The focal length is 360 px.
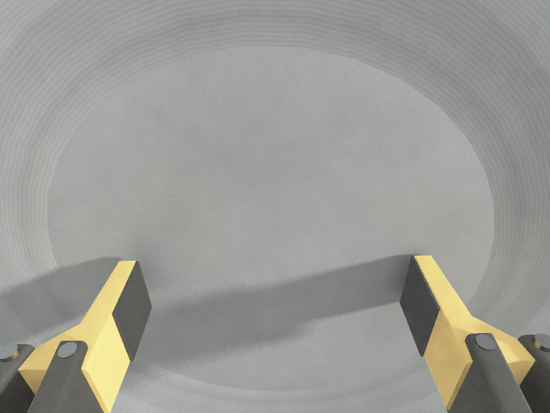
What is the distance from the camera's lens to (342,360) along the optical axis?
160 millimetres

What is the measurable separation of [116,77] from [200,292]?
8.1cm

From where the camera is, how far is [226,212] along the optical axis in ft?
0.383

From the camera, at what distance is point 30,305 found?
137 millimetres

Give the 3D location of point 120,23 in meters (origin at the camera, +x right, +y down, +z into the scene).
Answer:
(-0.036, -0.042, 0.084)

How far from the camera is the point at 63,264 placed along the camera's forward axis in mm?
131

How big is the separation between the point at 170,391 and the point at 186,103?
5.49 inches

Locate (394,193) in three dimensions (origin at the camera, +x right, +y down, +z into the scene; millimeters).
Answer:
(37, -4, 112)

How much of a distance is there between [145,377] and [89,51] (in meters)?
0.141

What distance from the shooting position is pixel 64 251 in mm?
127

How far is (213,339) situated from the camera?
0.503 feet

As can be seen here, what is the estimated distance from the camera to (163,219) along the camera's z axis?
0.390ft

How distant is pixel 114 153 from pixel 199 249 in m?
0.042

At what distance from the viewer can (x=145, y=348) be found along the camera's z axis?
15.8 cm
